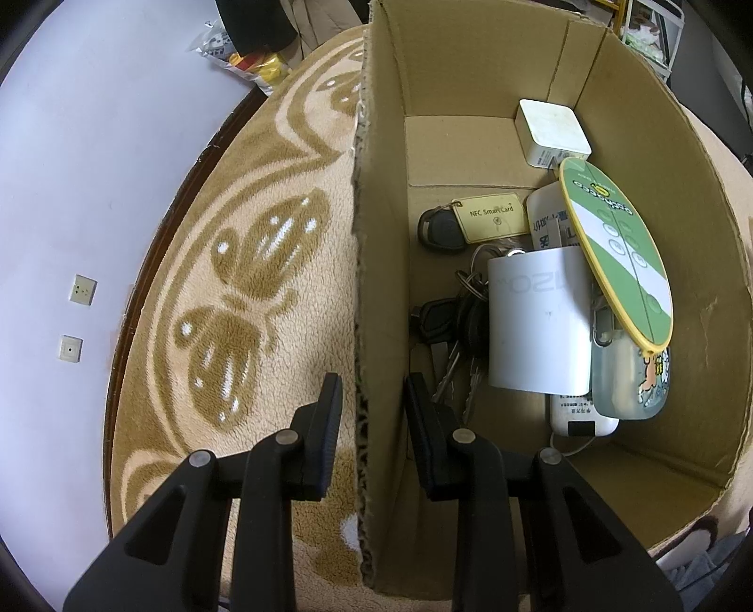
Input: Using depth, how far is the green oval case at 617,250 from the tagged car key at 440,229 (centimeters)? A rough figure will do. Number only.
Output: 10
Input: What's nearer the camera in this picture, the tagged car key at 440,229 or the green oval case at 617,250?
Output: green oval case
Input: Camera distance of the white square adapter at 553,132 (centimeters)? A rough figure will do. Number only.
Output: 14
